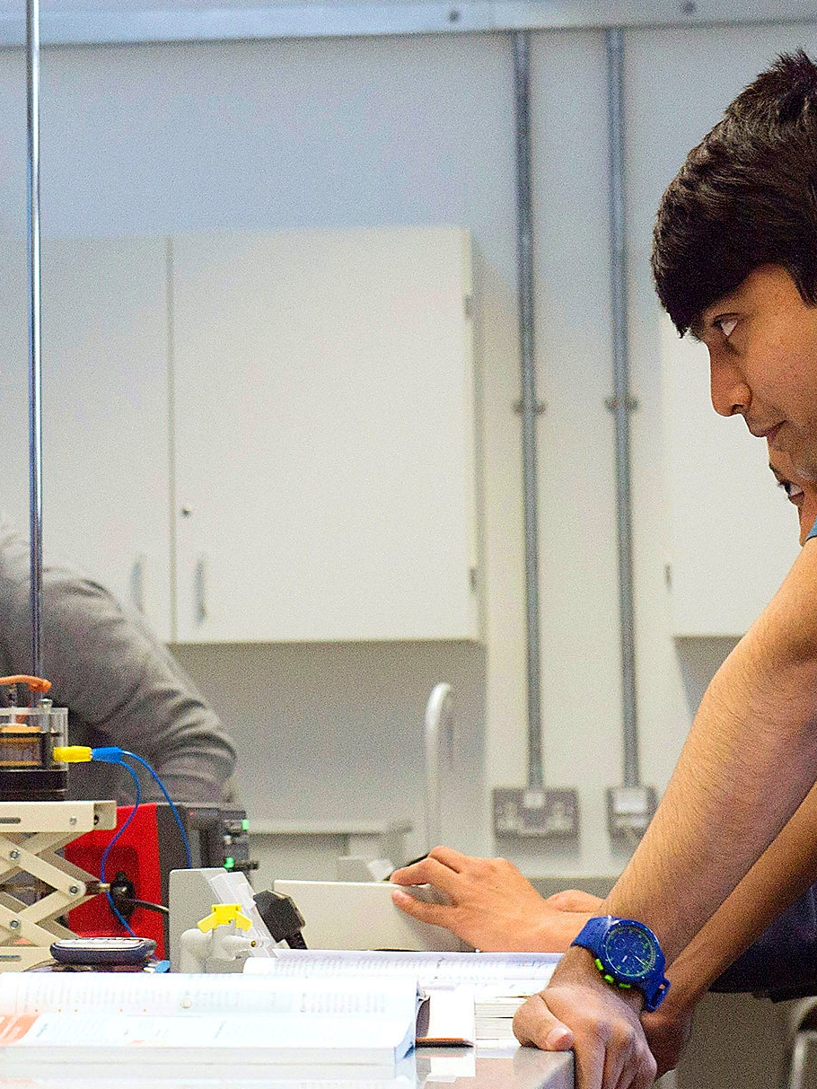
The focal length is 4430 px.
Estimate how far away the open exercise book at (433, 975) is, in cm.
269.5
